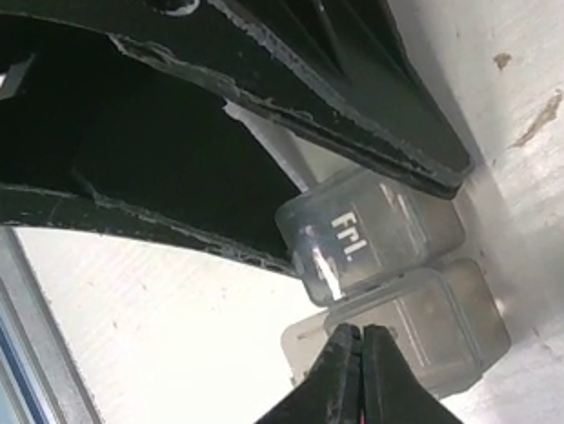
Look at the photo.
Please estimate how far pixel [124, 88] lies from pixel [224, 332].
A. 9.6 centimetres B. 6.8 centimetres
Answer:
A
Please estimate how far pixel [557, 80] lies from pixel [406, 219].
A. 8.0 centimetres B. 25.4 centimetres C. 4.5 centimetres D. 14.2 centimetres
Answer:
C
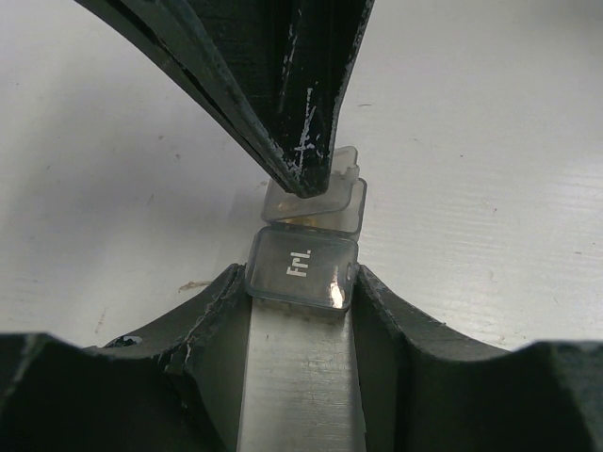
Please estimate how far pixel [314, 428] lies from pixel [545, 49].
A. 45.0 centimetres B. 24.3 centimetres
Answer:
B
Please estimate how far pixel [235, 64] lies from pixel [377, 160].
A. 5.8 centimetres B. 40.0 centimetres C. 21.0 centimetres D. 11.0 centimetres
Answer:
D
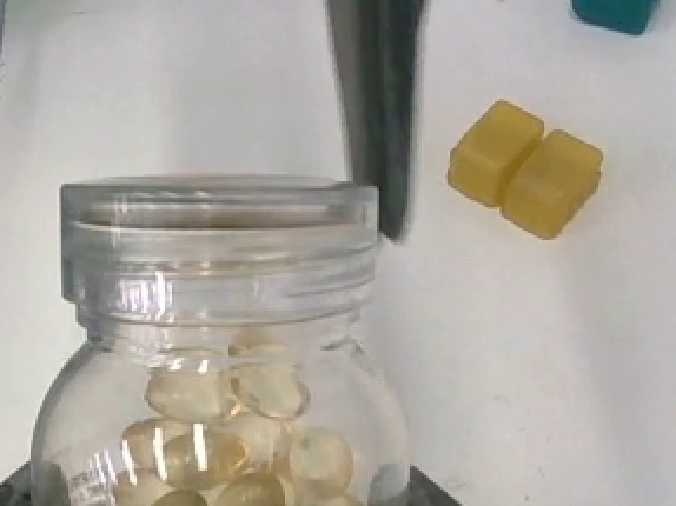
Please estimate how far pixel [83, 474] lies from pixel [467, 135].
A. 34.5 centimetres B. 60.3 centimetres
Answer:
A
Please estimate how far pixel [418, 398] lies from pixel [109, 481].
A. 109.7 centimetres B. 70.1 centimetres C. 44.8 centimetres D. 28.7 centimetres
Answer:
D
